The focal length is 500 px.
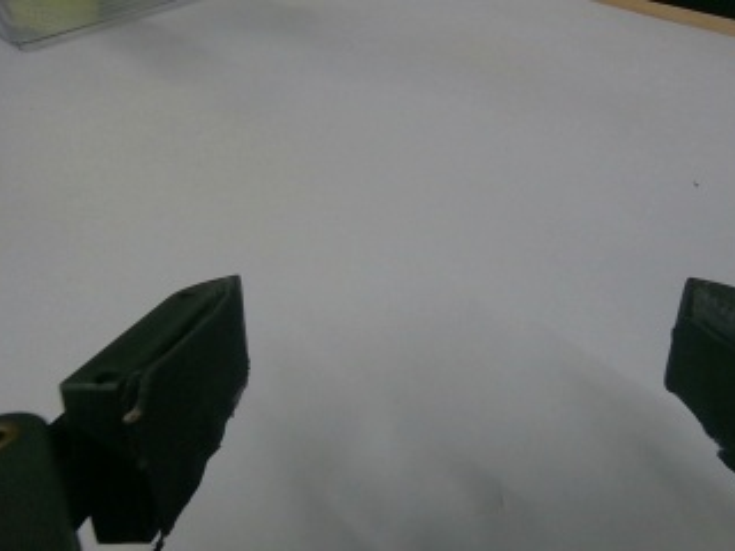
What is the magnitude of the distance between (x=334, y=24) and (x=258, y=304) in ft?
0.843

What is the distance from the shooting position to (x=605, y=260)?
0.596 ft

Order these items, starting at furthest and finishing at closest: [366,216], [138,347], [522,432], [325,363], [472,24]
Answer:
[472,24] > [366,216] > [325,363] > [522,432] > [138,347]

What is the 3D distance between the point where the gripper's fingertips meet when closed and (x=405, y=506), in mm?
55

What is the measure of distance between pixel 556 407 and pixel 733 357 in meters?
0.077

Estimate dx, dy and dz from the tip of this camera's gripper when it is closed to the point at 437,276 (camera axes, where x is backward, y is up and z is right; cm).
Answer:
(-7.0, 0.6, 0.8)

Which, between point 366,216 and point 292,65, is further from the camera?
point 292,65

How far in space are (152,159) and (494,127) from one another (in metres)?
0.168

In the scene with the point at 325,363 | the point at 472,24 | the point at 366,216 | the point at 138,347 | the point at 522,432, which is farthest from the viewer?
the point at 472,24

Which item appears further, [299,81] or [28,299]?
[299,81]

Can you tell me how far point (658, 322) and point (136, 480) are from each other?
15.8 centimetres

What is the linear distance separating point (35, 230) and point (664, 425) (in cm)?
24.1

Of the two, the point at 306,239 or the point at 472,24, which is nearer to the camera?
the point at 306,239

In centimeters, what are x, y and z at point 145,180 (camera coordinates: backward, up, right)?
(-23.3, 4.3, -10.0)

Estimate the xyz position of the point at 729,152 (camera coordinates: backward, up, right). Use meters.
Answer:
(-0.225, 0.059, 0.174)

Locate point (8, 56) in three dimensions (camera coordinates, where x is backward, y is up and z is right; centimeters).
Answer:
(-33.7, 14.1, -22.9)

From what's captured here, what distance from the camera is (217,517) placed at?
129 mm

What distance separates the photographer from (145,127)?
26.5cm

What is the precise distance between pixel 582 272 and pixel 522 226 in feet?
0.103

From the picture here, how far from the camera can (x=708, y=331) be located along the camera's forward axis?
7.5cm

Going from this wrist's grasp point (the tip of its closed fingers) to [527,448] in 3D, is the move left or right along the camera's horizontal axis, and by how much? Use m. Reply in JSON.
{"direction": "right", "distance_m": 0.026}

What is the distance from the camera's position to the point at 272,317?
0.567 feet

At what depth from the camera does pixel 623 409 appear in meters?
0.140

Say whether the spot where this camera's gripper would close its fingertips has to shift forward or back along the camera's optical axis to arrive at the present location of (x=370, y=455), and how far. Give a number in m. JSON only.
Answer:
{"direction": "forward", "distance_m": 0.025}

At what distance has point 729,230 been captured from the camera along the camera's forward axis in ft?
0.619

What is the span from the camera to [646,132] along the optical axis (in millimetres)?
241

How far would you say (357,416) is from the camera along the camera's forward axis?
0.475ft
